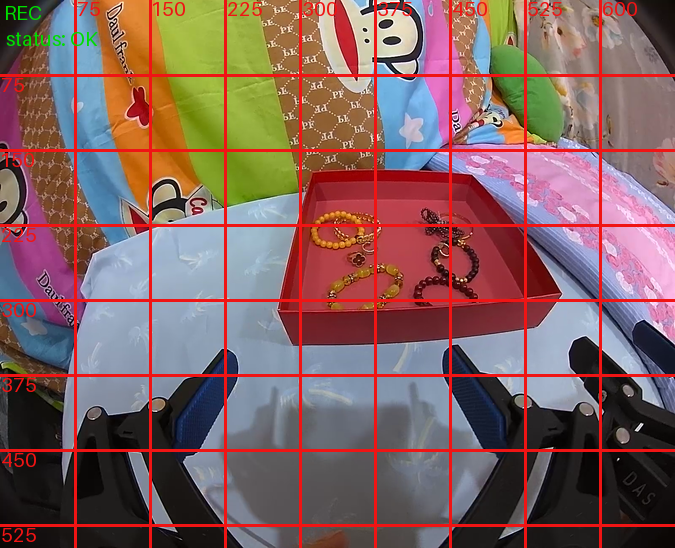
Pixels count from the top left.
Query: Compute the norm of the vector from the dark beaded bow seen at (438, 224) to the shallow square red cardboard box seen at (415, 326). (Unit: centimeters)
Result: Around 16.3 centimeters.
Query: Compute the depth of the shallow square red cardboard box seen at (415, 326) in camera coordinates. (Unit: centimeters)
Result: Around 18.8 centimeters.
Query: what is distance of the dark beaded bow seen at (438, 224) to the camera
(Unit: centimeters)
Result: Around 29.9 centimeters.
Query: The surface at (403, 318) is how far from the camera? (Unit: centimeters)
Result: Around 17.9 centimeters.
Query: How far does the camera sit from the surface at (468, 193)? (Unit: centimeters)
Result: Around 34.8 centimeters.
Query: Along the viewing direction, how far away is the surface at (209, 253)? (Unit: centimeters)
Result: Around 31.4 centimeters.
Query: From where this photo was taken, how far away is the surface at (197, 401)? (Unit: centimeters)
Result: Around 7.1 centimeters.
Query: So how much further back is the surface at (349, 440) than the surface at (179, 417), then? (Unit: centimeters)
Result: Around 9.4 centimeters.
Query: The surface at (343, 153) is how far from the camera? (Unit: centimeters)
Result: Around 35.1 centimeters.
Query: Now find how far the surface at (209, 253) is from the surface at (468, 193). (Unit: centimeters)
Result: Around 38.4 centimeters.
